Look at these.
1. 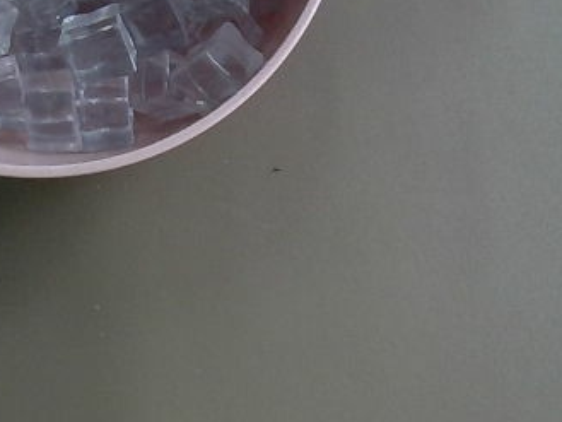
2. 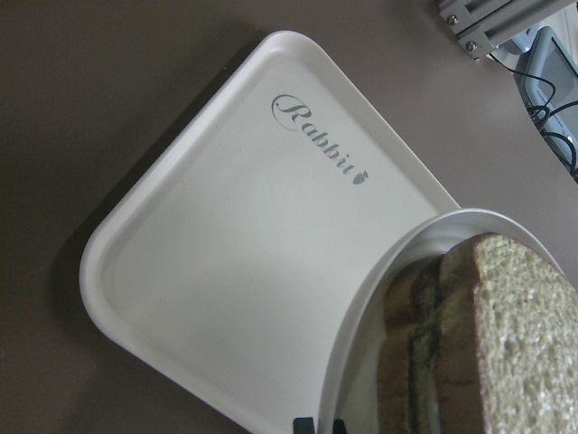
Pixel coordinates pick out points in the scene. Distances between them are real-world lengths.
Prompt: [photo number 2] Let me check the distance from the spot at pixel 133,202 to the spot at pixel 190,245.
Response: Straight line: 35 millimeters.

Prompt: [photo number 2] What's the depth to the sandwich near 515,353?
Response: 131 millimeters or so.

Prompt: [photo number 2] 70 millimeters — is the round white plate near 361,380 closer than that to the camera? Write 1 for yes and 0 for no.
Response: 0

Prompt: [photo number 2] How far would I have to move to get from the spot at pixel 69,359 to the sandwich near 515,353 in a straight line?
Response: approx 168 millimeters

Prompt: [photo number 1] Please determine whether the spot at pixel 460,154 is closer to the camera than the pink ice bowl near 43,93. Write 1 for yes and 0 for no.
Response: 0

